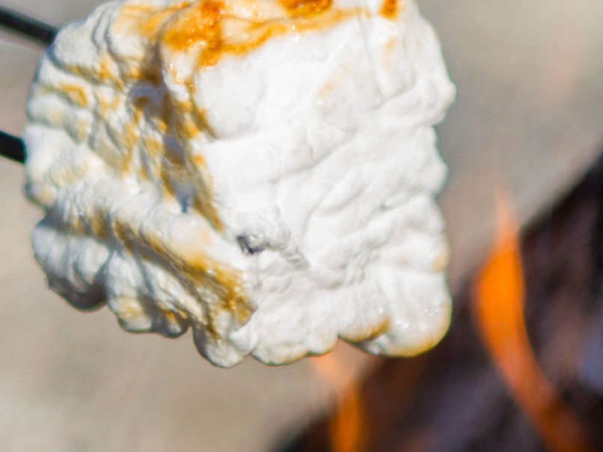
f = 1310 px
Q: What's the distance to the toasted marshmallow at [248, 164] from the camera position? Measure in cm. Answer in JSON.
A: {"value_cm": 10.9}
